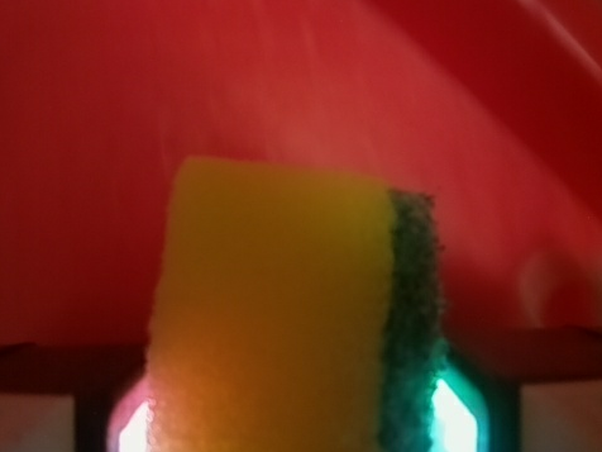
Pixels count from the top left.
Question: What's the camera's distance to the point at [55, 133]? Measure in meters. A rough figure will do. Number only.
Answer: 0.07

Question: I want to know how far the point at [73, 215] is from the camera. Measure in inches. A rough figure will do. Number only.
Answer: 3

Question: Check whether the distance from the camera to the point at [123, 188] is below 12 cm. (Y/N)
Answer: Y.

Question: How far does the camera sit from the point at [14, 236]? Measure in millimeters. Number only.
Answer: 73

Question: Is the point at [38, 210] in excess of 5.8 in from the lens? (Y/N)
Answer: N.

